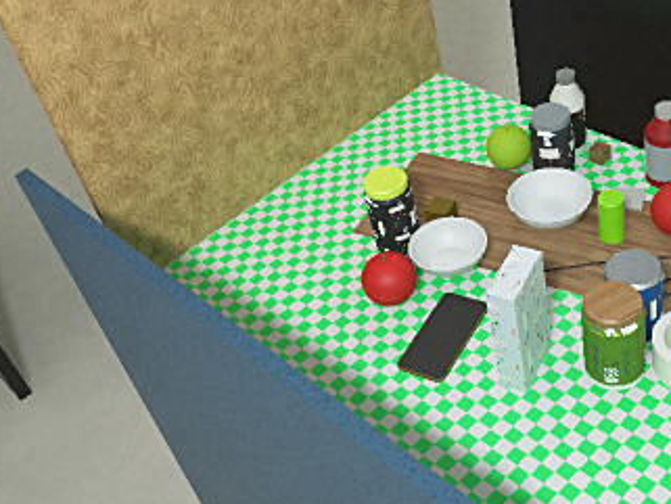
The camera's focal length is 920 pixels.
The distance from the camera to the box located at column 519, row 318 comes out to 110cm.
The distance from the phone located at column 442, row 337 to pixel column 661, row 109 is 48cm.
The z-distance from the camera to the jar located at column 613, row 335 is 108cm.
Along the viewing axis, pixel column 613, row 111 lies beyond pixel column 496, row 249 by 45cm.
The Euclidean distance from pixel column 613, row 111 to pixel column 515, row 381 measures 87cm.
